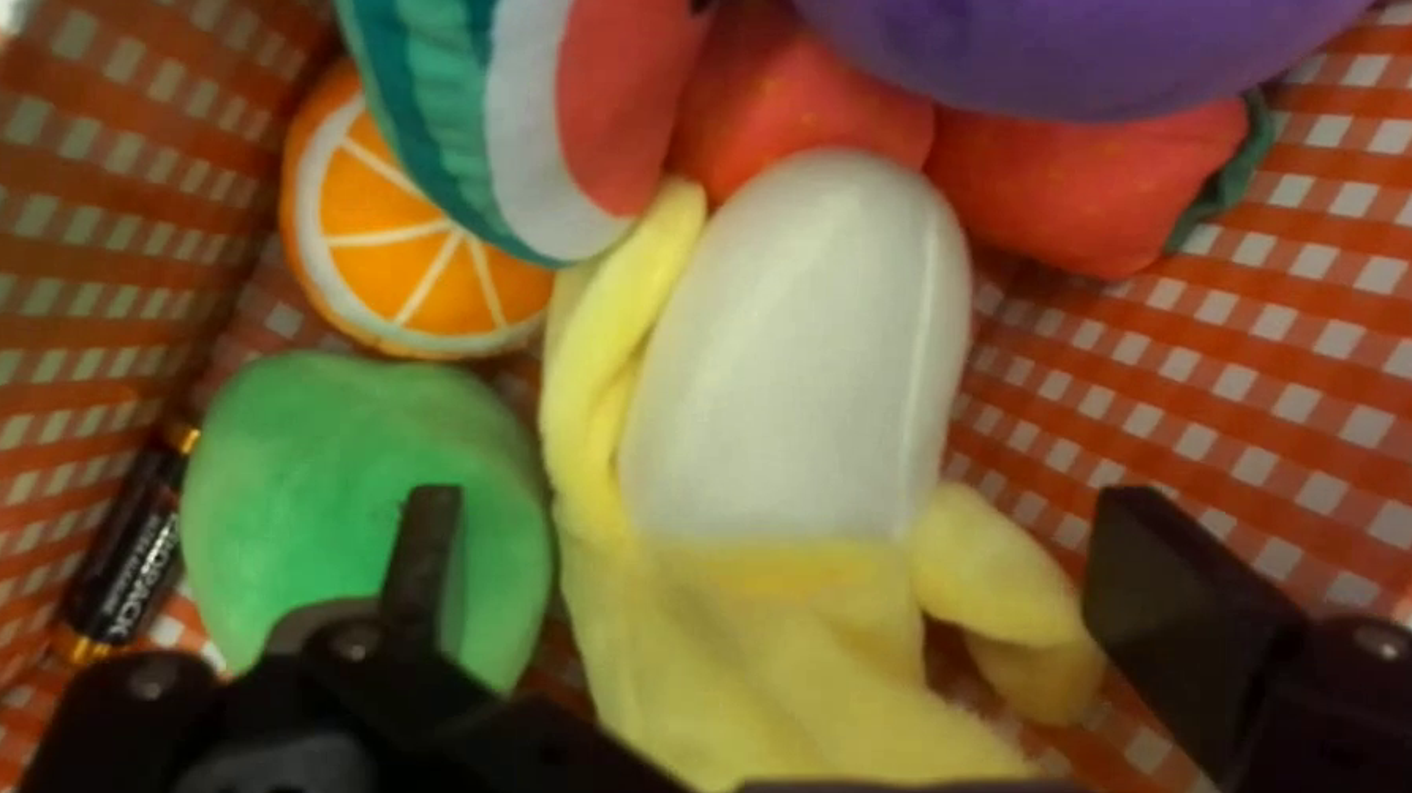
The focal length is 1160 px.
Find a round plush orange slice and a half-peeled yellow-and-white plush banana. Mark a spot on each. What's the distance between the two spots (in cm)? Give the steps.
Round plush orange slice: at (399, 255), depth ≈ 17.9 cm
Half-peeled yellow-and-white plush banana: at (788, 466), depth ≈ 15.4 cm
Offset in the image plane ≈ 6.3 cm
Depth offset = 17.9 - 15.4 = 2.5 cm
Distance = √(offset in the image plane² + depth offset²) = √(6.3² + 2.5²) = 6.8 cm
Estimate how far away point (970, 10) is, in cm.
12.2
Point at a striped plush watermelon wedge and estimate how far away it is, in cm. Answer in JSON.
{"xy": [517, 8], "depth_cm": 11.6}
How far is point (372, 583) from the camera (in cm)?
16.6
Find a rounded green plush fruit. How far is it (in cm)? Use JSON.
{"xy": [362, 484], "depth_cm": 17.0}
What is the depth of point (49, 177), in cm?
13.8
